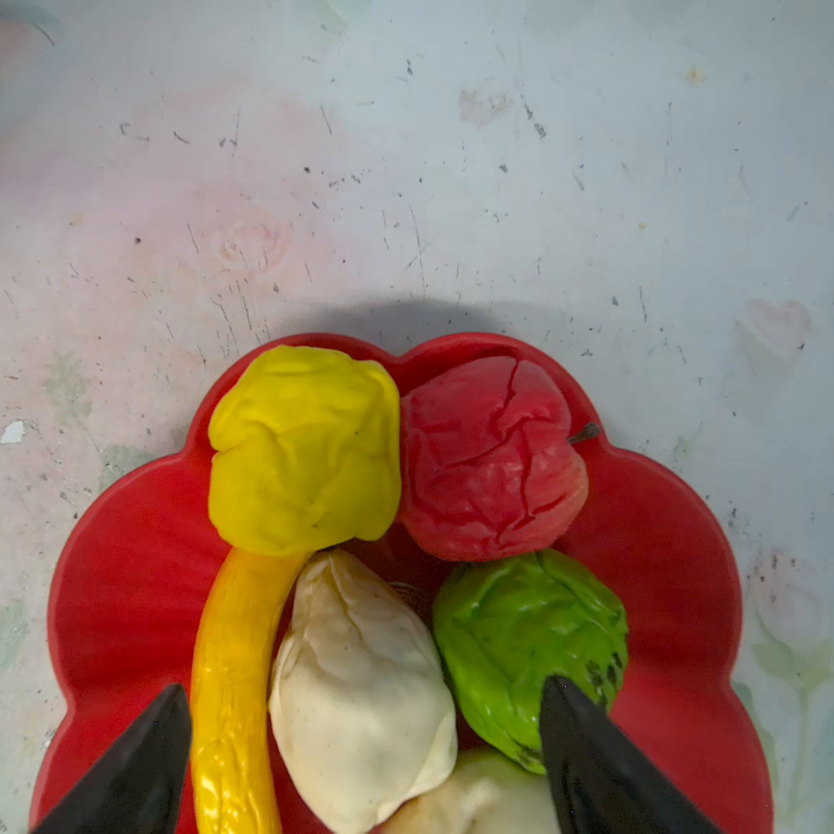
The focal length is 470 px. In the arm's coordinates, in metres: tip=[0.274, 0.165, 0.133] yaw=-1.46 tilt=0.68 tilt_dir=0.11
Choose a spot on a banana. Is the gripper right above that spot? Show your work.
Banana: pixel (235, 687)
Where the gripper would land: (356, 641)
Gap right in the picture ≈ -0.042 m
Gap up in the picture ≈ -0.016 m
Picture right, in the arm's axes = (cos(yaw), sin(yaw)) = (cos(-1.46), sin(-1.46)) = (0.111, -0.994)
Picture up, in the arm's axes = (-sin(yaw), cos(yaw)) = (0.994, 0.111)
Move = gap right * picture right + gap up * picture up = -0.042 * (0.111, -0.994) + (-0.016) * (0.994, 0.111) = (-0.021, 0.040) m
Goal = tip + move = (0.274, 0.165) + (-0.021, 0.040) = (0.253, 0.205) m
Distance to move = sqrt((-0.021)^2 + 0.040^2) = 0.045 m
Lined up (within 0.02 m)? 0.045 >= 0.02, so no
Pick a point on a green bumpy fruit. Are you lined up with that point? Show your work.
Green bumpy fruit: pixel (527, 634)
Where the gripper would land: (356, 641)
Gap right in the picture ≈ 0.056 m
Gap up in the picture ≈ 0.002 m
Picture right, in the arm's axes = (cos(yaw), sin(yaw)) = (cos(-1.46), sin(-1.46)) = (0.111, -0.994)
Picture up, in the arm's axes = (-sin(yaw), cos(yaw)) = (0.994, 0.111)
Move = gap right * picture right + gap up * picture up = 0.056 * (0.111, -0.994) + 0.002 * (0.994, 0.111) = (0.008, -0.055) m
Goal = tip + move = (0.274, 0.165) + (0.008, -0.055) = (0.282, 0.110) m
Distance to move = sqrt(0.008^2 + (-0.055)^2) = 0.056 m
Lined up (within 0.02 m)? 0.056 >= 0.02, so no
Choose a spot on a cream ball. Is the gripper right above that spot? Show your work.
Cream ball: pixel (361, 693)
Where the gripper would land: (356, 641)
Gap right in the picture ≈ 0.002 m
Gap up in the picture ≈ -0.013 m
Picture right, in the arm's axes = (cos(yaw), sin(yaw)) = (cos(-1.46), sin(-1.46)) = (0.111, -0.994)
Picture up, in the arm's axes = (-sin(yaw), cos(yaw)) = (0.994, 0.111)
Move = gap right * picture right + gap up * picture up = 0.002 * (0.111, -0.994) + (-0.013) * (0.994, 0.111) = (-0.013, -0.003) m
Goal = tip + move = (0.274, 0.165) + (-0.013, -0.003) = (0.261, 0.162) m
Distance to move = sqrt((-0.013)^2 + (-0.003)^2) = 0.013 m
Lined up (within 0.02 m)? 0.013 < 0.02, so yes
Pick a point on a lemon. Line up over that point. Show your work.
Lemon: pixel (303, 447)
Where the gripper would land: (356, 641)
Gap right in the picture ≈ -0.015 m
Gap up in the picture ≈ 0.054 m
Picture right, in the arm's axes = (cos(yaw), sin(yaw)) = (cos(-1.46), sin(-1.46)) = (0.111, -0.994)
Picture up, in the arm's axes = (-sin(yaw), cos(yaw)) = (0.994, 0.111)
Move = gap right * picture right + gap up * picture up = -0.015 * (0.111, -0.994) + 0.054 * (0.994, 0.111) = (0.052, 0.021) m
Goal = tip + move = (0.274, 0.165) + (0.052, 0.021) = (0.326, 0.186) m
Distance to move = sqrt(0.052^2 + 0.021^2) = 0.056 m
Lined up already (within 0.02 m)? 0.056 >= 0.02, so no
